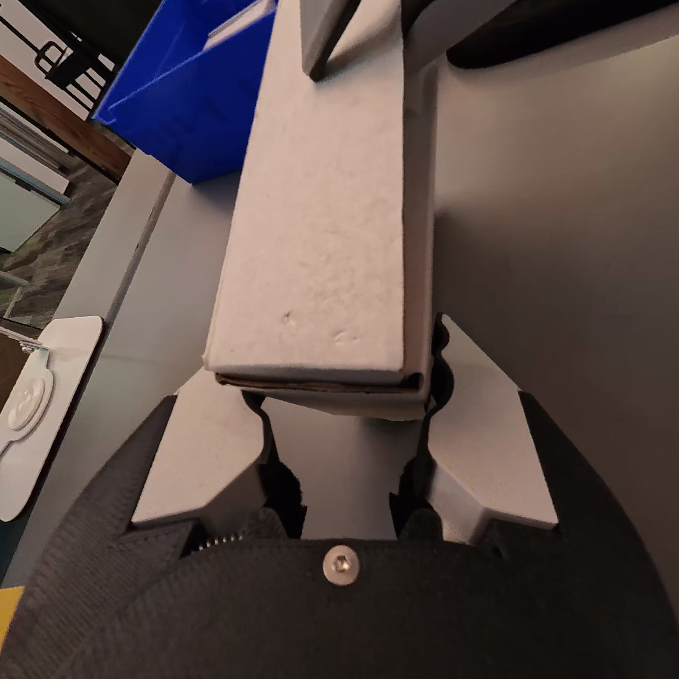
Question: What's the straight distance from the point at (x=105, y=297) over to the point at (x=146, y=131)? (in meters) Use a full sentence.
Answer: The distance of the point at (x=105, y=297) from the point at (x=146, y=131) is about 0.20 meters.

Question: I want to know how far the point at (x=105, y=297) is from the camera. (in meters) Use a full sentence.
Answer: The point at (x=105, y=297) is at a depth of 0.41 meters.

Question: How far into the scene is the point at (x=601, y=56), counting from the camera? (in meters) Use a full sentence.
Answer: The point at (x=601, y=56) is at a depth of 0.19 meters.

